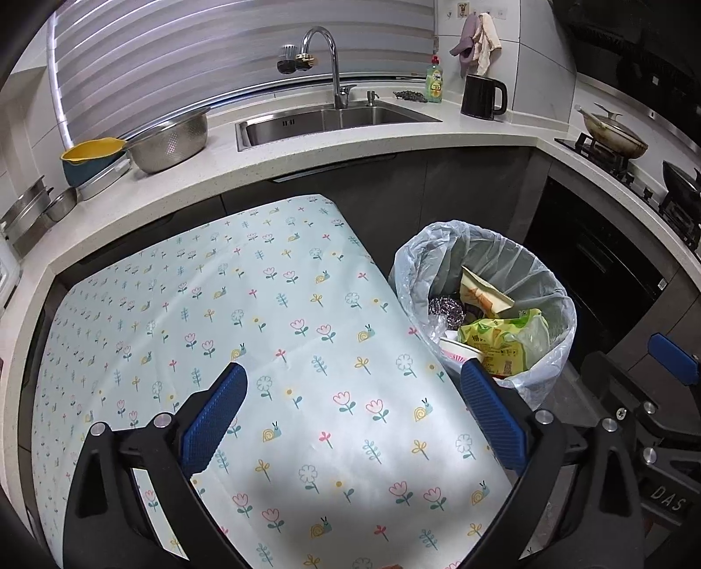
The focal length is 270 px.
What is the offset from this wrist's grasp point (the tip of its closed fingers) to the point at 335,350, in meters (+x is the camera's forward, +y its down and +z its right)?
(0.132, 0.032, -0.016)

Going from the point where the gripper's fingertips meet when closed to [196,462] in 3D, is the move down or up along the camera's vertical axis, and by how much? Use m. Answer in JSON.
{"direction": "down", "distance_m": 0.020}

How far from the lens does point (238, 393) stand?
10.0 cm

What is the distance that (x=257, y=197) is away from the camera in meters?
0.518

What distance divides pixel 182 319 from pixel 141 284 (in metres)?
0.147

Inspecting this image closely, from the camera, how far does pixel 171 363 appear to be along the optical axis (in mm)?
254

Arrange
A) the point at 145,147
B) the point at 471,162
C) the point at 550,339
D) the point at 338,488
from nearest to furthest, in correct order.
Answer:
the point at 338,488
the point at 550,339
the point at 145,147
the point at 471,162

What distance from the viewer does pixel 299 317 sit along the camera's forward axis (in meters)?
0.293

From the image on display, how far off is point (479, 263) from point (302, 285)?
0.284 meters

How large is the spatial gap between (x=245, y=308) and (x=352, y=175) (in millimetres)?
408

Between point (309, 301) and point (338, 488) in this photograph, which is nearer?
point (338, 488)

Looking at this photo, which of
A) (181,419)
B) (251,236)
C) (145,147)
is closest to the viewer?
(181,419)

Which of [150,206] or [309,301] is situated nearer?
[309,301]

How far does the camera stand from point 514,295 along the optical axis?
398mm

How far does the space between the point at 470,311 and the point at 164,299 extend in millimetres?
500

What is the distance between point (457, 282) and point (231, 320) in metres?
0.365

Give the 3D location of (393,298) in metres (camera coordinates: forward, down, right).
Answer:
(0.305, 0.016, 0.048)

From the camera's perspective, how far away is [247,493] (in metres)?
0.166

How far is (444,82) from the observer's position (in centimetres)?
95.4

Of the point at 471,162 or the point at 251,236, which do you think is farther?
the point at 471,162

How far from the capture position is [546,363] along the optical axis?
236 mm

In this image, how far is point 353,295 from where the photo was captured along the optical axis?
31.0 centimetres

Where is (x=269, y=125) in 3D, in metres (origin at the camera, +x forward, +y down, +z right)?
(0.817, -0.567, -0.294)

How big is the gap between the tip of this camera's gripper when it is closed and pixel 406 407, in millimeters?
126

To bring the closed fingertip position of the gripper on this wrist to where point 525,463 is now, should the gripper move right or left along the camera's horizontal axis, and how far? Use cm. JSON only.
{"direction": "right", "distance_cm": 4.9}

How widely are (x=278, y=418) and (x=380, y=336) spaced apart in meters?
0.129

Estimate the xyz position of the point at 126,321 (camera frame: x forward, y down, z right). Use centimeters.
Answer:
(29.5, 5.7, -33.4)
